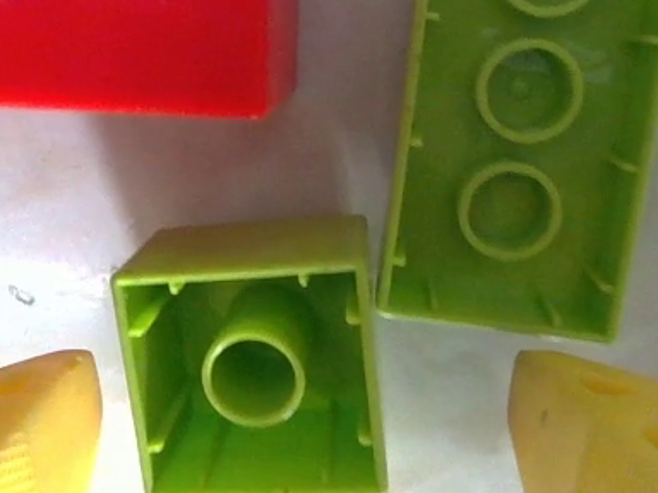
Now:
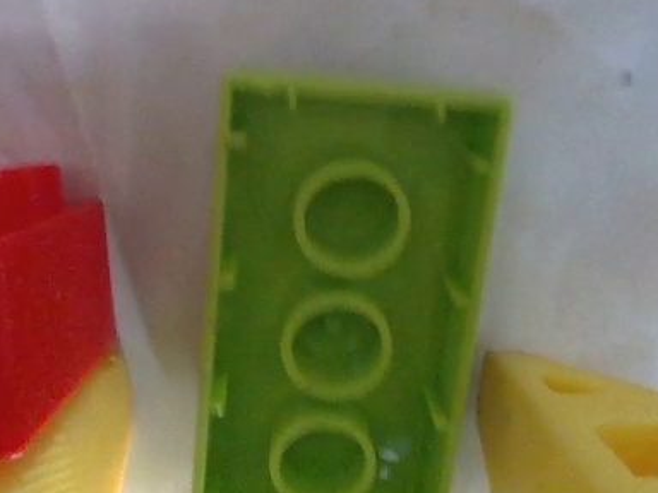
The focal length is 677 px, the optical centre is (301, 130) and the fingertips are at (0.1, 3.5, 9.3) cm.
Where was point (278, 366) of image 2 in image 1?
[471, 108]
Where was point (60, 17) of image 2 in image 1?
out of view
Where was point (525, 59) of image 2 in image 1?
out of view
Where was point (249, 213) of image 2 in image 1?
out of view
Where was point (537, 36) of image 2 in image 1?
out of view
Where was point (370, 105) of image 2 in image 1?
out of view
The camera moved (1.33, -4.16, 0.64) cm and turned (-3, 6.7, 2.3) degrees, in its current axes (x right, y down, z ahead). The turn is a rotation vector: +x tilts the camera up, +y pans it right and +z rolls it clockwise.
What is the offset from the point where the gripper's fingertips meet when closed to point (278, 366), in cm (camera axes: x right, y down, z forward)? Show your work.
In image 1: (471, 108)
Lens distortion: small
Corrected for the turn = (471, 108) rotated by (3, -6.7, -2.3) degrees = (388, 68)
Parallax in y = 68 − 366 = -298 px
Pixels from centre = 68 − 130 = -62 px
Depth = (focal length × move down − pixels from centre × move ahead) / parallax = (677 × (-4.16) − (-62) × 0.64) / (-298) = (-2816.32 − (-39.68)) / (-298) = -2776.64 / (-298) = 9.3 cm
Right of the camera = (x − centre x) × depth / focal length = (278 − 301) × 9.3 / 677 = -0.3 cm
Down from the camera = (y − centre y) × depth / focal length = (366 − 130) × 9.3 / 677 = 3.2 cm
Offset = (right, down, depth) − fingertips = (-0.3, 3.2, 9.3) − (0.1, 3.5, 9.3) = (-0.4, -0.3, 0.0) cm
If I closed now, would that point be between the fingertips? yes
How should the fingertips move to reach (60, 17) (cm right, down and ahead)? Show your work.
In image 1: out of view, so can't triangulate
Depth by eye ≈ 8.3 cm
Right of the camera = (x − centre x) × depth / focal length = (60 − 301) × 8.3 / 677 = -3.0 cm
Down from the camera = (y − centre y) × depth / focal length = (17 − 130) × 8.3 / 677 = -1.4 cm
Offset = (right, down, depth) − fingertips = (-3.0, -1.4, 8.3) − (0.1, 3.5, 9.3) = (-3.1, -4.9, -1.0) cm
If I closed now, would that point be between the fingertips? no
